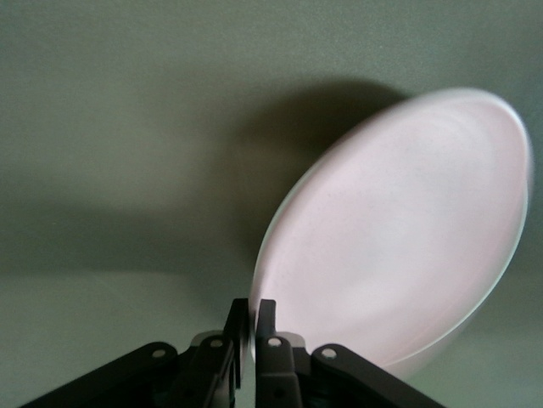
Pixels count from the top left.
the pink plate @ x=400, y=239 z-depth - 0.179 meters
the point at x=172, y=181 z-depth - 0.174 meters
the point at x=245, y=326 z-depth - 0.146 meters
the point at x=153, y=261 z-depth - 0.191 meters
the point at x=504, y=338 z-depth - 0.331 meters
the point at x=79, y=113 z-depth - 0.148 meters
